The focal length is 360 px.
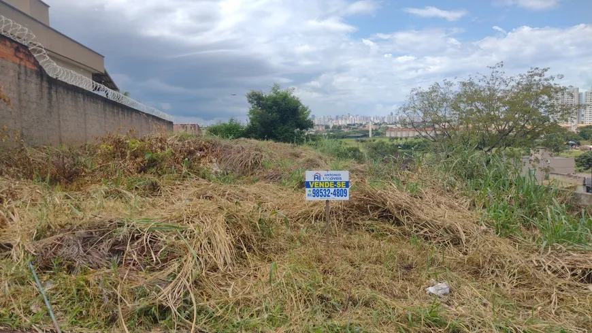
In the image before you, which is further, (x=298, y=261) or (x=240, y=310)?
(x=298, y=261)

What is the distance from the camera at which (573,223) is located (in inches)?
161

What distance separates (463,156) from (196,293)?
15.4 ft

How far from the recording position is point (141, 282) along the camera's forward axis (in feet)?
9.02

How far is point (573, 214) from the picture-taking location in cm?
475

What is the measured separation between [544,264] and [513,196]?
66.8 inches

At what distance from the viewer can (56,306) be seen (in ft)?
8.46

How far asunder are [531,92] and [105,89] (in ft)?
49.1

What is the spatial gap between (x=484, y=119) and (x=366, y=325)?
553 inches

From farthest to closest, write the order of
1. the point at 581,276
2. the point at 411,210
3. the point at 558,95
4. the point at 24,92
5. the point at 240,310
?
the point at 558,95 → the point at 24,92 → the point at 411,210 → the point at 581,276 → the point at 240,310

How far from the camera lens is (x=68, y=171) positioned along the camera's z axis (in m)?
5.59

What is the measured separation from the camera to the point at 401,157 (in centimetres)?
659

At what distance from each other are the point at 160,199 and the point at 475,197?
13.8 ft

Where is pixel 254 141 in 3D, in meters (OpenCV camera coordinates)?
(-1.17, -0.70, 10.27)

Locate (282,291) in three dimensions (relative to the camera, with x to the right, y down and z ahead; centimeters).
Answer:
(-11, 97, 279)

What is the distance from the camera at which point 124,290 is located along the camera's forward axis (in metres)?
2.64

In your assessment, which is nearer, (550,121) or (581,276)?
(581,276)

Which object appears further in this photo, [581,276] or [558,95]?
[558,95]

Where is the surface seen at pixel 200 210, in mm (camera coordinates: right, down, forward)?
(-977, 452, 3699)

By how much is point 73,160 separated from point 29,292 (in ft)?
12.6

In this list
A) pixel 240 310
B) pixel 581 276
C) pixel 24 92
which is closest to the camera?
pixel 240 310

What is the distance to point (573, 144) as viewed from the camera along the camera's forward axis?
12.3 metres

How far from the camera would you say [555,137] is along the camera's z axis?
13.1 metres
